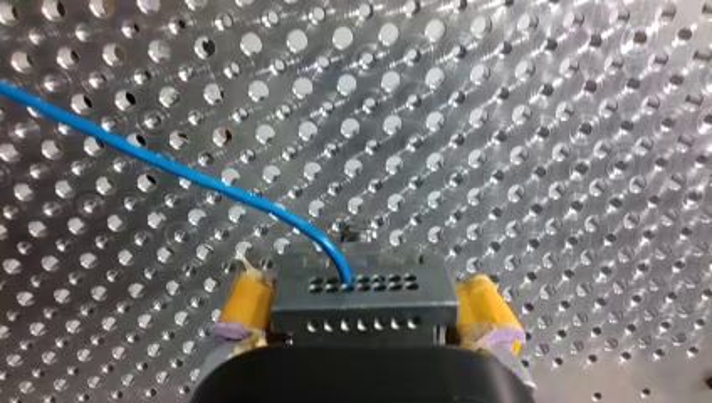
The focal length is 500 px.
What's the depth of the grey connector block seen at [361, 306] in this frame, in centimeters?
around 11.0 cm
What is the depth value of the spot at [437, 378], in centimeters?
around 7.6 cm
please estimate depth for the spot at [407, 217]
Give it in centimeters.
around 25.5 cm
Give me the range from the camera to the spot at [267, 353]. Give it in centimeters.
around 8.0 cm
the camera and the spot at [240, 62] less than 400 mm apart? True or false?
true
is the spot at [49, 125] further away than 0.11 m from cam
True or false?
true
